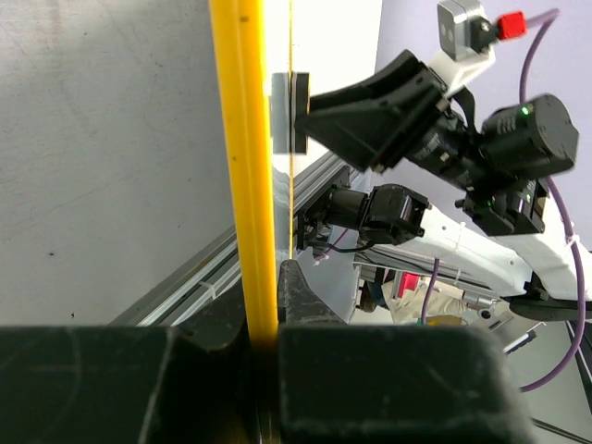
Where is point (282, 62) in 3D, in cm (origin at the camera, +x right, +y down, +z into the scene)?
(-0.7, -16.7, 37.1)

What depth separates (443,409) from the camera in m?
0.029

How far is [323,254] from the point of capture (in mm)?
651

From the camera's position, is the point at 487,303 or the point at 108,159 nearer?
the point at 108,159

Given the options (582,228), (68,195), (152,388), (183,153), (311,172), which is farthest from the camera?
(582,228)

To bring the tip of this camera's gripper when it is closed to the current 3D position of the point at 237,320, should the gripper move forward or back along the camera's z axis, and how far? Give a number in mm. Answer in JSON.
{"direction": "back", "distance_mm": 65}

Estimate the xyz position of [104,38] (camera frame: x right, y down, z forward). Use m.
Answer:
(-0.100, -0.102, 0.196)

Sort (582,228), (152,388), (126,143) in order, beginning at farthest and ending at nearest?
(582,228) > (126,143) > (152,388)

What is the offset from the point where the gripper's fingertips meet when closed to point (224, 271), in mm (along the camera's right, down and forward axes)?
(-59, 29, 215)

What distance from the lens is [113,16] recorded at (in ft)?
0.648

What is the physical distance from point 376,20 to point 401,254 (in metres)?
0.511

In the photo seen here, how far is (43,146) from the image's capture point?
0.181 m

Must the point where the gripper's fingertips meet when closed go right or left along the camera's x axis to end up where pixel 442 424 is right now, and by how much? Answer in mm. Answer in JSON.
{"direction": "right", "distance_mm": 17}

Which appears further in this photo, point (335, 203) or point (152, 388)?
point (335, 203)

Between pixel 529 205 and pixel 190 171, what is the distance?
343 mm

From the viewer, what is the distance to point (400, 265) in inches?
34.94

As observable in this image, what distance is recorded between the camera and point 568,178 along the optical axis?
26.50 inches

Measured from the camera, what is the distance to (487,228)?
0.390 metres

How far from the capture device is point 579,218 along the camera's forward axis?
0.698 meters

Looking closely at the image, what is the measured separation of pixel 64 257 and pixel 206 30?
185mm

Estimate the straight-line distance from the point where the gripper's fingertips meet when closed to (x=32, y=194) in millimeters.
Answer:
132

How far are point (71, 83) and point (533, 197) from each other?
1.394 ft

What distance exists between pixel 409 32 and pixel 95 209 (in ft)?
2.193

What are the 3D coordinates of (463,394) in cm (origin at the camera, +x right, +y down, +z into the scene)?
(1.4, 1.4, 3.0)

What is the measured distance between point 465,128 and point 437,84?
0.072 meters

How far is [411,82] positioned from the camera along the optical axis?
0.310 meters

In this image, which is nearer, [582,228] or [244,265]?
[244,265]
